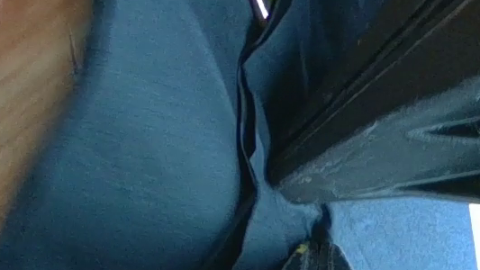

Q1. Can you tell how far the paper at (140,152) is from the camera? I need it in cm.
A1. 10.5

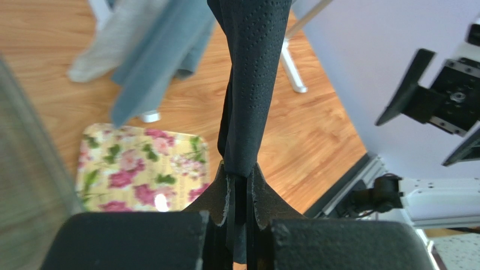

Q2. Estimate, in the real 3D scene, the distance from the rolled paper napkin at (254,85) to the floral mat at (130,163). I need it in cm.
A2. 38.6

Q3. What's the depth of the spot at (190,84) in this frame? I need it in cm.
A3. 54.6

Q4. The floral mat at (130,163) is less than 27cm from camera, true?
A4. No.

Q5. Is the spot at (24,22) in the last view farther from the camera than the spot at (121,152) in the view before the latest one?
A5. Yes.

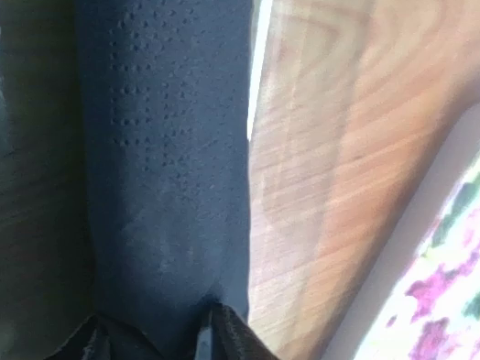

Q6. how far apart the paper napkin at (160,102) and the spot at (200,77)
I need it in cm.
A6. 0.9

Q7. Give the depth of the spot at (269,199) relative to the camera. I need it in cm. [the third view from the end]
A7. 12.6

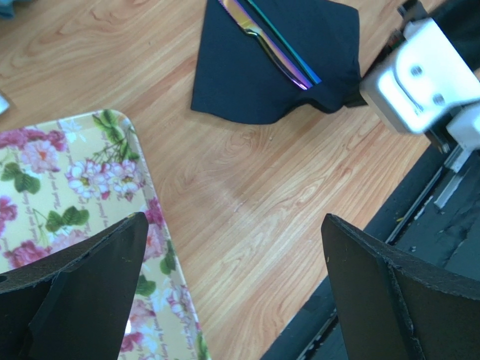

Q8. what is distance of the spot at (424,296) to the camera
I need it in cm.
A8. 7.0

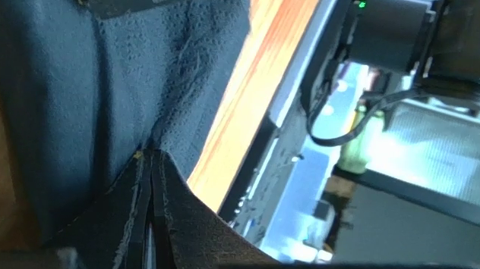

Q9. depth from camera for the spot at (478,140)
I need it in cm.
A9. 454.2

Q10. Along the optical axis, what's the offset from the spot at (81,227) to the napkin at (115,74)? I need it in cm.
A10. 2.7

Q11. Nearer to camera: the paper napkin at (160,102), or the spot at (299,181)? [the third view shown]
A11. paper napkin at (160,102)

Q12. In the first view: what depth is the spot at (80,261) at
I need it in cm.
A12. 10.5

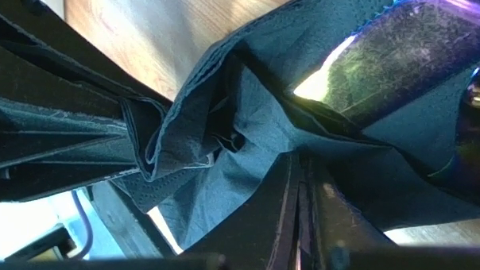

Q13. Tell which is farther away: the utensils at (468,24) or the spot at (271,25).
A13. spot at (271,25)

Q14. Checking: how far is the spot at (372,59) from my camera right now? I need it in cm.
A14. 10.9

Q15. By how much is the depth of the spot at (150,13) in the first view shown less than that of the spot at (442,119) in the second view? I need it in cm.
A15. 25.2

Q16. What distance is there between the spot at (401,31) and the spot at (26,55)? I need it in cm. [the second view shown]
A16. 96.5

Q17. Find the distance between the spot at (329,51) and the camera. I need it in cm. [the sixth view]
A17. 12.0

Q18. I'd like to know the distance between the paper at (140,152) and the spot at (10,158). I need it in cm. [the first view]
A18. 2.1

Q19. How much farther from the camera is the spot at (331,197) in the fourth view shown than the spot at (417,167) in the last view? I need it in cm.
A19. 25.2

